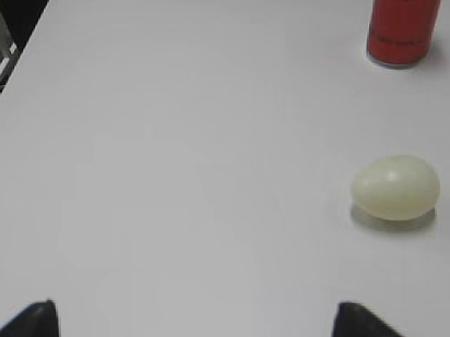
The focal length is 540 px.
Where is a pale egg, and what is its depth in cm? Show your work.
Location: (394, 187)
Edge pixels: (395, 155), (395, 221)
Apparent size = 221 - 155 = 66 px
Real size ~ 4.5 cm
Depth = focal length * real size / apparent size = 540 * 4.5 / 66 = 36.8 cm
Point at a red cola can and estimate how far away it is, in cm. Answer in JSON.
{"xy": [404, 8], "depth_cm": 44.3}
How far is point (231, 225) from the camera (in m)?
0.394
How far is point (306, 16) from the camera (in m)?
0.551
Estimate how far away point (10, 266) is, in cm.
38.9
